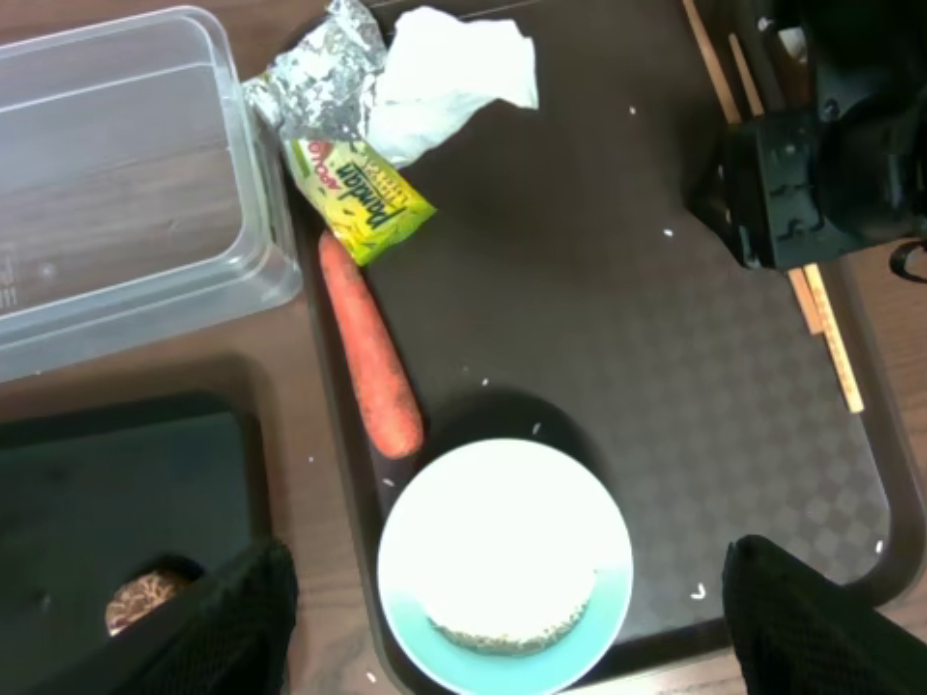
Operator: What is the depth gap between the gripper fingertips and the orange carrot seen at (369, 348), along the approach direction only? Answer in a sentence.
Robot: The approach depth from the fingertips to the orange carrot seen at (369, 348) is about 23.1 cm.
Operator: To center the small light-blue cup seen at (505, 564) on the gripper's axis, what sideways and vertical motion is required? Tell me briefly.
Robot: You'd move 0.4 cm to the left and 17.2 cm down.
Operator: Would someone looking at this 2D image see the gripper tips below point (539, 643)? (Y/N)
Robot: N.
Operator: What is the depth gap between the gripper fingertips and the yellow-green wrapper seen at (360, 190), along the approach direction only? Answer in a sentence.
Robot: The approach depth from the fingertips to the yellow-green wrapper seen at (360, 190) is about 29.8 cm.
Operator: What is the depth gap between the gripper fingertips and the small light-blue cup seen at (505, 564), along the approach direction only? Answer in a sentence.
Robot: The approach depth from the fingertips to the small light-blue cup seen at (505, 564) is about 17.2 cm.
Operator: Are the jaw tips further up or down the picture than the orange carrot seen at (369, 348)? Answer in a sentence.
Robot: In the picture, the jaw tips appear further down.
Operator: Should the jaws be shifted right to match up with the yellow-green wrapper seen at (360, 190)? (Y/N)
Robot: N.
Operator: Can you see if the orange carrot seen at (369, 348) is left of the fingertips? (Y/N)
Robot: Y.
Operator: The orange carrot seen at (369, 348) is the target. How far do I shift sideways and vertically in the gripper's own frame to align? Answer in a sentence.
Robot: The gripper should go 7.6 cm to the left and 7.6 cm down.
